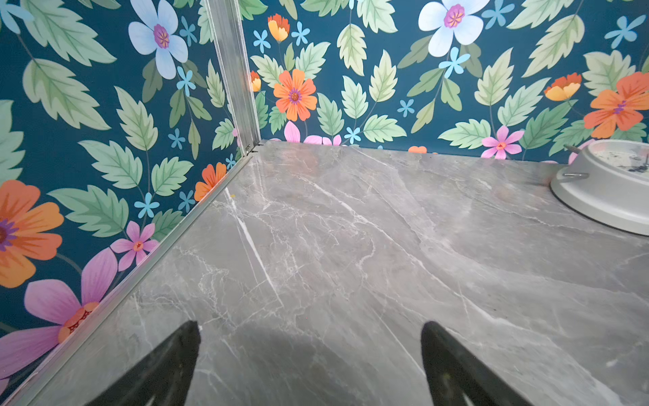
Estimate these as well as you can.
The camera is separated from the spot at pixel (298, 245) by 10 inches.
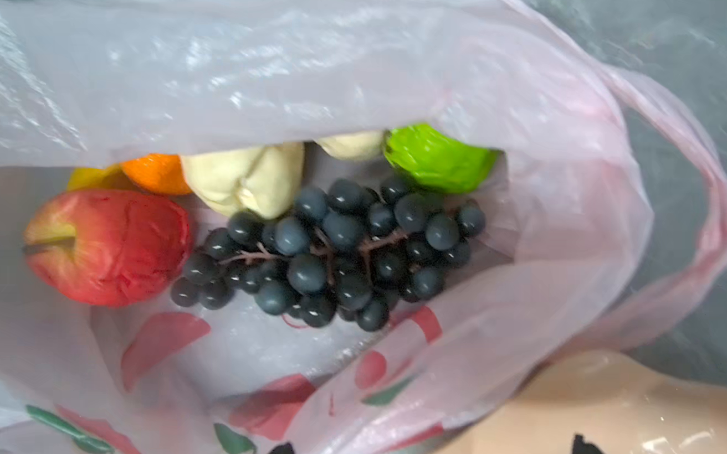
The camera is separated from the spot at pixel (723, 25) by 9 inches.
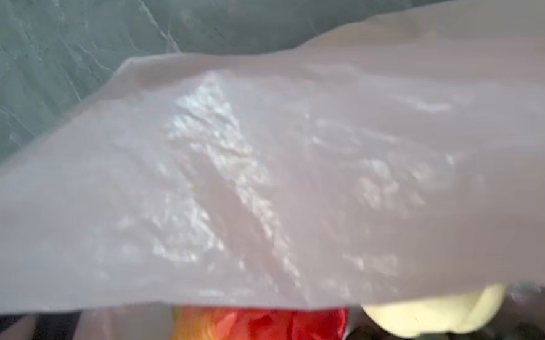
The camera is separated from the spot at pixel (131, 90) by 4 inches.
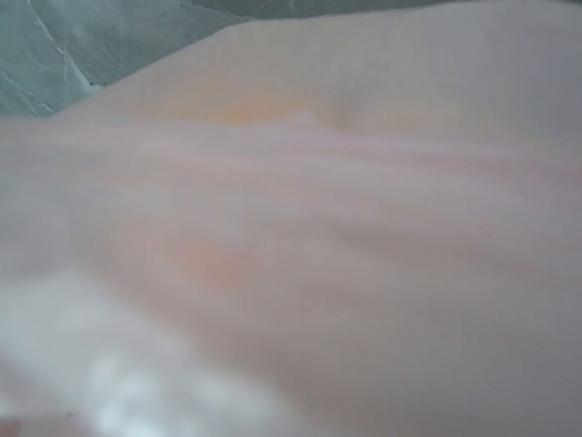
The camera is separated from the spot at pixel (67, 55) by 7 inches.
